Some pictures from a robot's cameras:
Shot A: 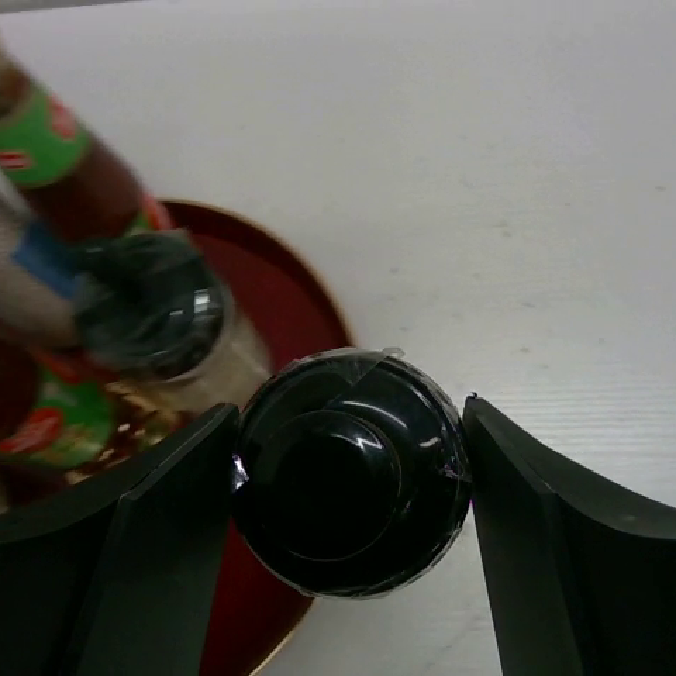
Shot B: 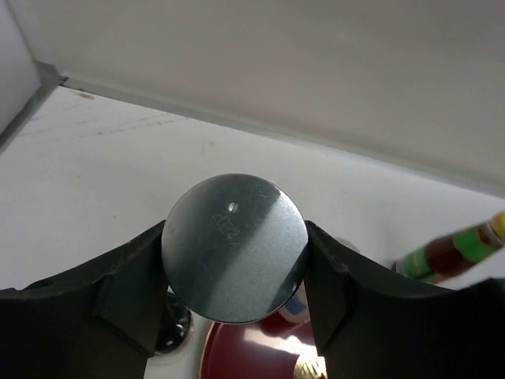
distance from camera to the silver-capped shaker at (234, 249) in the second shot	12 cm
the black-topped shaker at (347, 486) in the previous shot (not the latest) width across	5 cm
